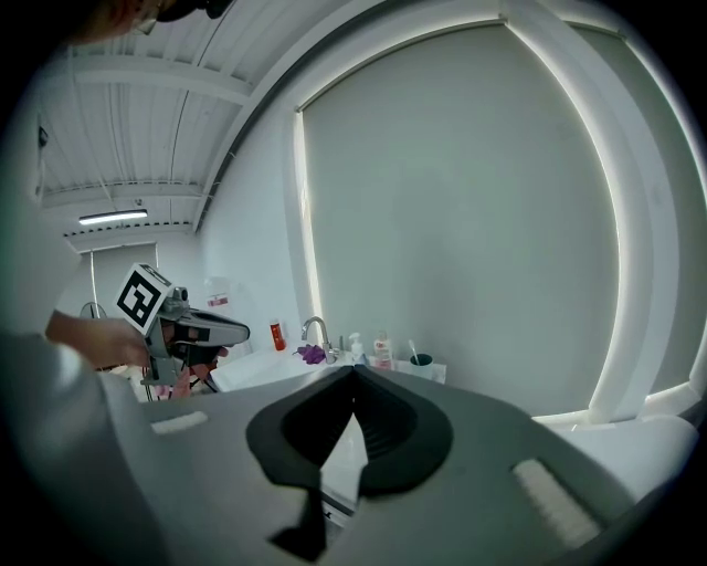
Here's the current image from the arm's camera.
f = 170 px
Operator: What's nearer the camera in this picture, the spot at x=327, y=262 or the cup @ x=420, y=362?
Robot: cup @ x=420, y=362
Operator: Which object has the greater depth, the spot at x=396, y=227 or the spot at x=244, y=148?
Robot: spot at x=244, y=148
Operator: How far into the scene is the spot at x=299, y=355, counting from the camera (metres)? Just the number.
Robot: 0.865
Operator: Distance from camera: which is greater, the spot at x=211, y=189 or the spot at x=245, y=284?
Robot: spot at x=211, y=189
